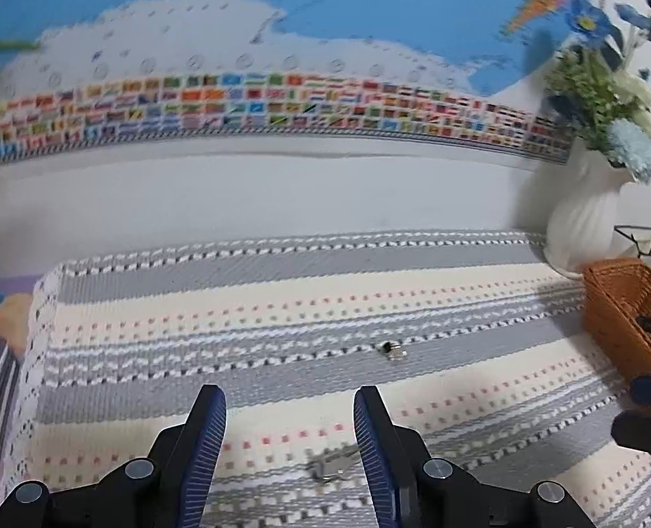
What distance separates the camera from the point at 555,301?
0.401 metres

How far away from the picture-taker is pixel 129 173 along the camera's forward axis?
1.027 ft

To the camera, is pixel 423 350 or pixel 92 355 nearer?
pixel 92 355

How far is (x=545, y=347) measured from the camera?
335 mm

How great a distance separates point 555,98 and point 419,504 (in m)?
0.456

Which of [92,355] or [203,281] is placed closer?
[92,355]

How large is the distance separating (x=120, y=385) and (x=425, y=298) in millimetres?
285

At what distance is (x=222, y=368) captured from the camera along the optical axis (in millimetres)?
274

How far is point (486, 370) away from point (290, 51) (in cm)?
32.1

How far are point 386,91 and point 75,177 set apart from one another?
30.4 centimetres

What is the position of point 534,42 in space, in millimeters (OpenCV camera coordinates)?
(245, -259, 343)

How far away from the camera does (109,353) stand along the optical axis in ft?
0.865

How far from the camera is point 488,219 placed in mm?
481

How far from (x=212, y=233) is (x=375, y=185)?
17.7cm

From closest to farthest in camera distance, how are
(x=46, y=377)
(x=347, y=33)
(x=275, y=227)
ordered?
1. (x=46, y=377)
2. (x=347, y=33)
3. (x=275, y=227)

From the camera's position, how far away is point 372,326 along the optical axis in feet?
1.089

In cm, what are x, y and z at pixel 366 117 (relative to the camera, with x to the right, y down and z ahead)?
(4.1, -14.2, 35.4)

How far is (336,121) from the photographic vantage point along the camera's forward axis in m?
0.348

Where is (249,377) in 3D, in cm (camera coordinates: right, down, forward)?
(-5.6, 8.3, 27.2)

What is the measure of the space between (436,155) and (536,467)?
32.3 centimetres

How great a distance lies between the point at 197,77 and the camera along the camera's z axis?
11.21 inches

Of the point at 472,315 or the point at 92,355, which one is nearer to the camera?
the point at 92,355

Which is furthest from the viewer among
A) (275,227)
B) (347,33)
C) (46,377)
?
(275,227)
